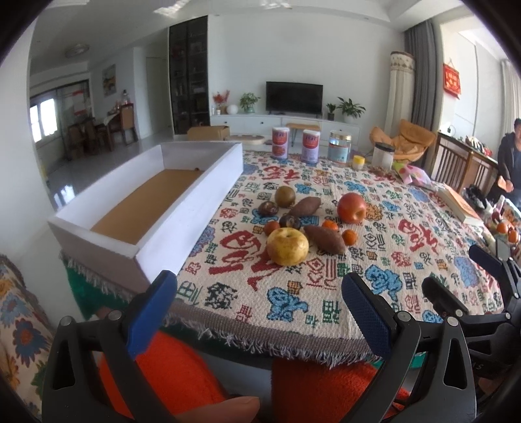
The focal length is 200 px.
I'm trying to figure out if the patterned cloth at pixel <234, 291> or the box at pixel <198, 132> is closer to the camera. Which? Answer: the patterned cloth
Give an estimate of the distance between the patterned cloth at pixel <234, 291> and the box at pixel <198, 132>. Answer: about 309.6 centimeters
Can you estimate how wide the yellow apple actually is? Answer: about 6.5 centimeters
